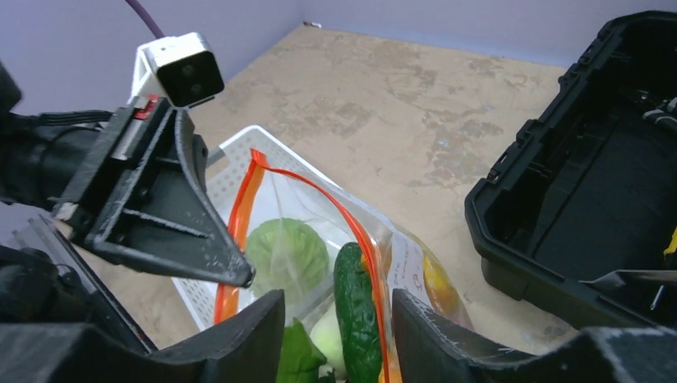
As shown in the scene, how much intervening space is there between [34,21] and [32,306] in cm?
44.8

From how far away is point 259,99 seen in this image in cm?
74.7

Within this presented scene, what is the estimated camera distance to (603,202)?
417mm

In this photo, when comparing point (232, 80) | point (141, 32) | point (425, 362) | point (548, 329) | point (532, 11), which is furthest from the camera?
point (232, 80)

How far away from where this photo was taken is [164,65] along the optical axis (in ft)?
0.789

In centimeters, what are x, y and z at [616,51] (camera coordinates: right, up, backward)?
(34.7, 17.4, -43.6)

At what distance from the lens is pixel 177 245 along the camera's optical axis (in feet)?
0.684

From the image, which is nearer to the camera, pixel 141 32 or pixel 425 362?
pixel 425 362

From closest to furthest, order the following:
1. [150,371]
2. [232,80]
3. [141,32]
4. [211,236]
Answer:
[150,371], [211,236], [141,32], [232,80]

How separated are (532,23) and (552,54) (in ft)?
0.210

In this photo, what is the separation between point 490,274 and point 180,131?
323 millimetres

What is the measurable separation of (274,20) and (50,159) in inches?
30.93

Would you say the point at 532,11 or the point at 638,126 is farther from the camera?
the point at 532,11

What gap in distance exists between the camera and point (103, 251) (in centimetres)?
19.5

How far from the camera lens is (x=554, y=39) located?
1.919 ft

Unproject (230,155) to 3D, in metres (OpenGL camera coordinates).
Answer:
(-0.159, 0.053, -0.529)

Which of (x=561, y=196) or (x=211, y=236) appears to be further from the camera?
(x=561, y=196)

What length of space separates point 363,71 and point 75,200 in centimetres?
61.7

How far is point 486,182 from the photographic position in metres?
0.349

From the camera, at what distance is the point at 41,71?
0.587 metres

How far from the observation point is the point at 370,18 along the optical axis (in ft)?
2.624

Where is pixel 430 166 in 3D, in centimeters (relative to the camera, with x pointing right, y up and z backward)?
(13.6, 3.7, -52.2)

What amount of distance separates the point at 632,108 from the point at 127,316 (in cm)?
75.7
